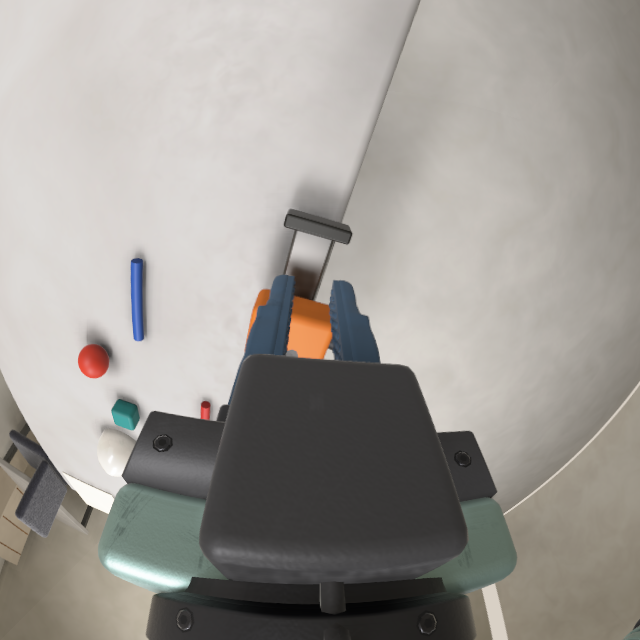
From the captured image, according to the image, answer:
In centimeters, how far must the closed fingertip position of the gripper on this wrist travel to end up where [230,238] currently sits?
21.6

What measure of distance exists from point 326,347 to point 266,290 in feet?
0.286

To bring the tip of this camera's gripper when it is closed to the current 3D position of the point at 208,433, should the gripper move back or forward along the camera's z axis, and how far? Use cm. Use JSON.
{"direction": "back", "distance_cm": 11.0}

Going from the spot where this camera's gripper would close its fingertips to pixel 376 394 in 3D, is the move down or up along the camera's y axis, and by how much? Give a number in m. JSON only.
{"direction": "down", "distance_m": 0.028}

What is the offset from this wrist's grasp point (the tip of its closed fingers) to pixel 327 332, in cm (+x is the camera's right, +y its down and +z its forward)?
(1.2, 2.9, 12.4)

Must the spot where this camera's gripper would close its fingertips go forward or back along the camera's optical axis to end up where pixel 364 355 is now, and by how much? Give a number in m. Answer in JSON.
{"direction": "back", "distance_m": 0.062}

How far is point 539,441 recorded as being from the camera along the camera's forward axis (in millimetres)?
2020

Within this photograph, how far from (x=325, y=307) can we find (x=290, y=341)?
0.054 metres

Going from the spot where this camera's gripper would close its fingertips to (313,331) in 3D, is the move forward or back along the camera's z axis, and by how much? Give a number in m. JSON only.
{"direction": "forward", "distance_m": 0.123}

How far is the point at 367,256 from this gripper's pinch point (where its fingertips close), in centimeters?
104.1

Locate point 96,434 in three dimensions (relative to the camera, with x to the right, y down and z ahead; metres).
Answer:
(-0.570, 0.292, 0.566)

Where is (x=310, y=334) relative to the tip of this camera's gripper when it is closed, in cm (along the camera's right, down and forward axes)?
(-0.5, 3.1, 12.4)

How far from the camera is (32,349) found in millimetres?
427

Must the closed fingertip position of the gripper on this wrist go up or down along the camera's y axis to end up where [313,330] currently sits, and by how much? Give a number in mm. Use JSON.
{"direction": "down", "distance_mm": 27}

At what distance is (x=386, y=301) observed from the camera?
126.9cm

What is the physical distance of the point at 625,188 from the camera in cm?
90.0

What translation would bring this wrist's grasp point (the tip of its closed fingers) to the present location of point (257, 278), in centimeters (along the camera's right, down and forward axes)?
(-7.5, -3.6, 19.9)

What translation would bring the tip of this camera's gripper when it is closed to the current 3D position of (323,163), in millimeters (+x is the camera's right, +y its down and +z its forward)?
(8, -156, 128)

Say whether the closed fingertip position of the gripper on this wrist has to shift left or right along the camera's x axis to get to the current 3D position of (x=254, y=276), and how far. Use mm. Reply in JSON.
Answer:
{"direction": "left", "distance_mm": 78}

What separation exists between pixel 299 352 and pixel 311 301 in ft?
0.187
